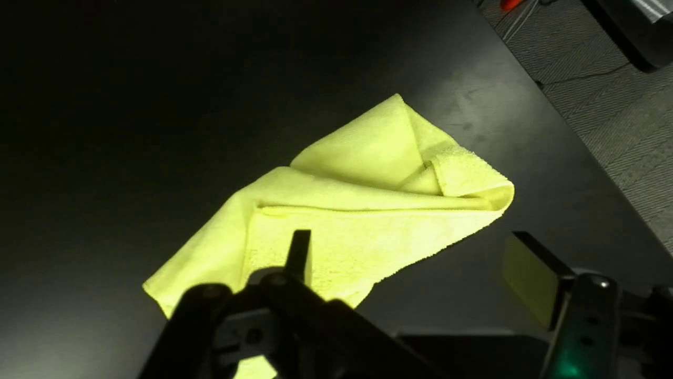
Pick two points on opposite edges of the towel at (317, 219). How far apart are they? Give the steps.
Physical span ≈ 13.4 cm
Edges: (286, 167), (364, 296)
Span in pixels = √((364 - 286)² + (296 - 167)²) = 151 px
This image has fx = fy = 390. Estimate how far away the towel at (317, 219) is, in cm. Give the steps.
Depth = focal length × physical span / span in pixels = 390 × 13.4 / 151 = 34.6 cm
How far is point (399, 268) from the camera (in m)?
0.340
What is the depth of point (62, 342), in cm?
33.2
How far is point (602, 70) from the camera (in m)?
1.331
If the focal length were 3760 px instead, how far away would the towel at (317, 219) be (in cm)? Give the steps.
Depth = focal length × physical span / span in pixels = 3760 × 13.4 / 151 = 333.7 cm
